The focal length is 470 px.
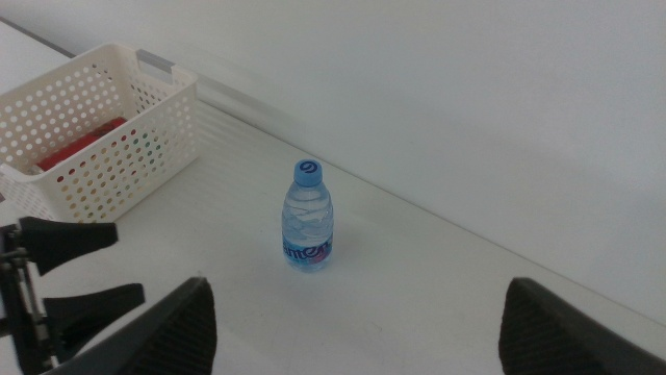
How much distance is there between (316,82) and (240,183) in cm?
19.5

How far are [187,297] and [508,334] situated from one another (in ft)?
0.249

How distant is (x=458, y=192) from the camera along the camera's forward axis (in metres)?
0.655

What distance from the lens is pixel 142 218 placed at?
66.9 cm

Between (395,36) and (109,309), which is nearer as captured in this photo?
(109,309)

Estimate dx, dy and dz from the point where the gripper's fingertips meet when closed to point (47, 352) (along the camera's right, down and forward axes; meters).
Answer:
(-0.197, 0.078, 0.201)

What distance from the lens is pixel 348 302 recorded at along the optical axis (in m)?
0.595

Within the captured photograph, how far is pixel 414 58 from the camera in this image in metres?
0.571

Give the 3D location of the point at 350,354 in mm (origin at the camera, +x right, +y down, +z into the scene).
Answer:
(28, 191, 547)

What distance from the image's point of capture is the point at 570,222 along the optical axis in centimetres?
58.1

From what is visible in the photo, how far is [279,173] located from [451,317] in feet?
1.115

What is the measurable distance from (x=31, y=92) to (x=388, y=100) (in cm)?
48.0

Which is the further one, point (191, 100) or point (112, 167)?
point (191, 100)

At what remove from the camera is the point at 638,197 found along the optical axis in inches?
20.23

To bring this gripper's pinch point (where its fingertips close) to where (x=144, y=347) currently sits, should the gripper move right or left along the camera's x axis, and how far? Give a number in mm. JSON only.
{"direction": "left", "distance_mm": 39}

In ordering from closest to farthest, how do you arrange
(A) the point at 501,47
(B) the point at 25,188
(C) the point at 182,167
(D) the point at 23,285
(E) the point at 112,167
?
(D) the point at 23,285 < (A) the point at 501,47 < (B) the point at 25,188 < (E) the point at 112,167 < (C) the point at 182,167

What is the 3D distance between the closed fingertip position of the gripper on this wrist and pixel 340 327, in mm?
471

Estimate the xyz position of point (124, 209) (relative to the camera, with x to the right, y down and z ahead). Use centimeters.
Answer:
(-28.3, 2.8, 66.2)

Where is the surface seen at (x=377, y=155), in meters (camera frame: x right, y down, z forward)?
(0.076, -0.051, 0.702)

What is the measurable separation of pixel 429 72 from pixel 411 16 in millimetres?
70

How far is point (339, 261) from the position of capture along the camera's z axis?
640 millimetres

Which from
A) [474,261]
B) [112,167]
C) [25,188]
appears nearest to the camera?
[25,188]

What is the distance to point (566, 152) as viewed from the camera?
1.741ft

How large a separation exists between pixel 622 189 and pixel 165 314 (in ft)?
1.820

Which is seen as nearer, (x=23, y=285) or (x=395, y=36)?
(x=23, y=285)

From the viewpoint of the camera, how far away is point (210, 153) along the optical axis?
0.777m

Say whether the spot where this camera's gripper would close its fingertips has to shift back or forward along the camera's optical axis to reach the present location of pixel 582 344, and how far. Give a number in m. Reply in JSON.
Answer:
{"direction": "back", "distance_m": 0.035}
